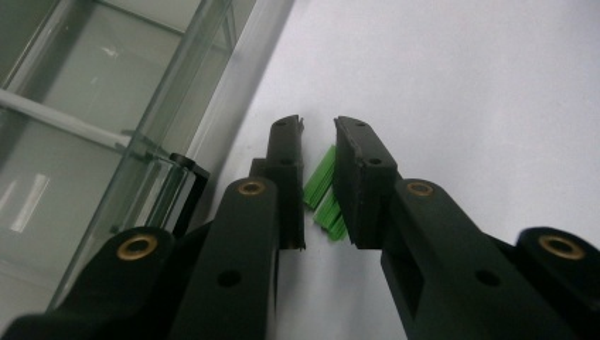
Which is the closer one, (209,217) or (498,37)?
(209,217)

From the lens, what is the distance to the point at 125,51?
0.110 metres

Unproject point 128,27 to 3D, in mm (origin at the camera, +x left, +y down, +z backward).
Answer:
(63, -52, -112)

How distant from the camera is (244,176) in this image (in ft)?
0.356

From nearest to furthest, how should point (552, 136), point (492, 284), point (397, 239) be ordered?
point (492, 284)
point (397, 239)
point (552, 136)

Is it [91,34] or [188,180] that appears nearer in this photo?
[188,180]

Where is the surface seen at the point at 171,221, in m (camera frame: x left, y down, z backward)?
(0.033, 0.014, -0.080)

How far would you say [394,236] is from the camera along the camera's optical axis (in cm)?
7.3

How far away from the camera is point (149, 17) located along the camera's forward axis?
0.110 meters

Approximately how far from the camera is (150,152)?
0.071m

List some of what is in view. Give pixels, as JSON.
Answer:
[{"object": "box wall", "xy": [107, 142]}]

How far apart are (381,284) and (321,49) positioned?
0.297 feet

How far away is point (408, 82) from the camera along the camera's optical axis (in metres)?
0.123

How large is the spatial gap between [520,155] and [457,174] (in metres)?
0.030

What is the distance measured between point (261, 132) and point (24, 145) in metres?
0.079

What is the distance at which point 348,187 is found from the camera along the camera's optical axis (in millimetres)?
83

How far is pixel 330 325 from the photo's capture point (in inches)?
4.08

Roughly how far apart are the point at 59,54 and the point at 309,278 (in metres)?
0.117
